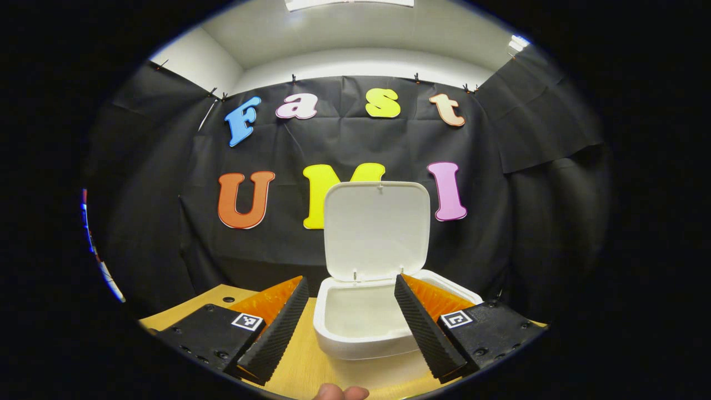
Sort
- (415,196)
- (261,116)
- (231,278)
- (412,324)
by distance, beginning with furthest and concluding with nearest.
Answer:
(261,116)
(231,278)
(415,196)
(412,324)

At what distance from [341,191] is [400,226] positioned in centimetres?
11.8

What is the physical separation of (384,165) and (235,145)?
737mm

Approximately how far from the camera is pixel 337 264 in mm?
280

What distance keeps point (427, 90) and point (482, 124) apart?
0.40 m

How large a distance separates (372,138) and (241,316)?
818 mm

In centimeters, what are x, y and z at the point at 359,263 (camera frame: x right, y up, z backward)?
(1.1, -11.3, -28.2)

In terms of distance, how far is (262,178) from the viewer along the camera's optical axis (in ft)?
2.27

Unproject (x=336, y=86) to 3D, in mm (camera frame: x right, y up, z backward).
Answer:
(-88, 734, -775)

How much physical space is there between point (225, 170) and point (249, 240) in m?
0.40

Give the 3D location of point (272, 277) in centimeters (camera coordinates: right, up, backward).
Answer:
(-33.3, -34.5, -62.3)

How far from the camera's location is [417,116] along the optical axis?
765 millimetres

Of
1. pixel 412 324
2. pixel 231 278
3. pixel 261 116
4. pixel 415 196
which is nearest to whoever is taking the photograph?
pixel 412 324

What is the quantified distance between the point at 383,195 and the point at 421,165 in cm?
54.2

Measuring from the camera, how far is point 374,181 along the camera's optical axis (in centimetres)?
28.5

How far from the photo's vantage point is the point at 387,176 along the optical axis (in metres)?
0.72

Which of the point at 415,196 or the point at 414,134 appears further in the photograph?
the point at 414,134

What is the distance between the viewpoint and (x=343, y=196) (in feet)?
0.93

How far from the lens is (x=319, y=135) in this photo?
0.74m

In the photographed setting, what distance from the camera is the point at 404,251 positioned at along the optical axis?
0.28 meters

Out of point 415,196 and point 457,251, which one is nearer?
point 415,196

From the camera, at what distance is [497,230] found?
0.61 m
